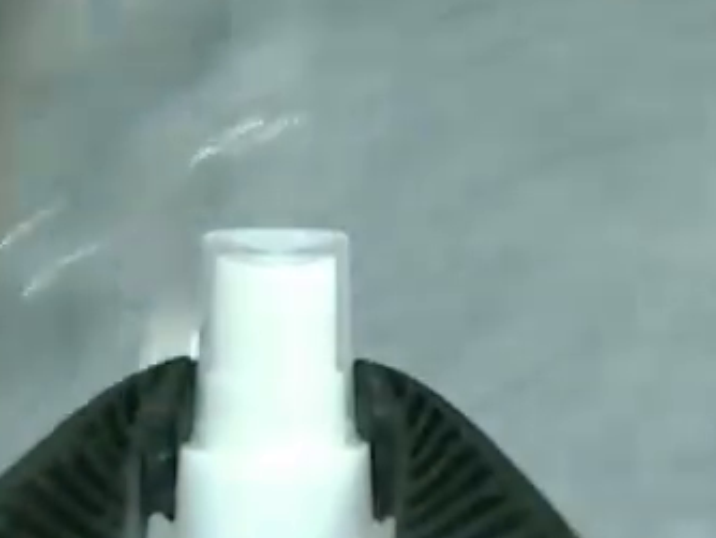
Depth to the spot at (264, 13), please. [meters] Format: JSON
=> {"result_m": 0.261}
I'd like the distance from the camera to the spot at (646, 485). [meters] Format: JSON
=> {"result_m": 0.288}
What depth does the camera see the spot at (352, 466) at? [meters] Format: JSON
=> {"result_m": 0.116}
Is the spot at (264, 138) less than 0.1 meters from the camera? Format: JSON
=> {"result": false}
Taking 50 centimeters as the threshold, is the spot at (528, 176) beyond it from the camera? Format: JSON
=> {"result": false}
